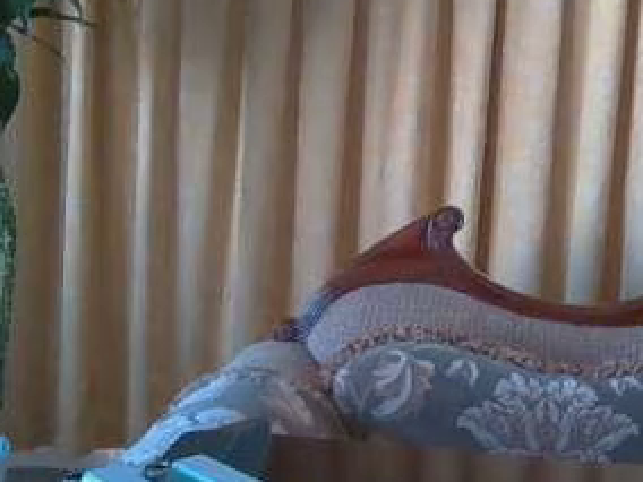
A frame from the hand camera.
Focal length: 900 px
For this image, is the camera closer to point (318, 406) or not, when compared with point (564, 14)? Yes or no?
Yes.

Which one is less deep in the scene, point (433, 231) or point (127, 118)? Reply in plain English.
Comparing how far point (433, 231) and point (127, 118) are from the camera, the nearer is point (433, 231).

i need the depth for point (483, 62)
Give it in meters. Reply in plain English.
The z-distance from the camera to point (483, 62) is 2.30 m.

Tell me how far into the scene point (637, 148) sits, measured from the camera. Give it in meters. Reply in plain English.
The camera sees point (637, 148) at a depth of 2.25 m.

Compute the depth of point (578, 422) in camera coordinates. Give it in meters. Reply in plain English.
The z-distance from the camera to point (578, 422) is 1.54 m.

Taking depth into account, what's the distance between point (433, 231) and point (127, 118)? Give it in meters. Reply in plain English.
The segment joining point (433, 231) and point (127, 118) has a length of 1.05 m.

Length of the straight line joining point (483, 62) and point (564, 14)? Give it in meters. Reply in plain English.
Measured in 3D, the distance from point (483, 62) to point (564, 14) is 0.24 m.

How far do you reckon point (637, 148) is from point (578, 422)? Give it in meters. Reply in plain English.
The segment joining point (637, 148) and point (578, 422) has a length of 0.99 m.

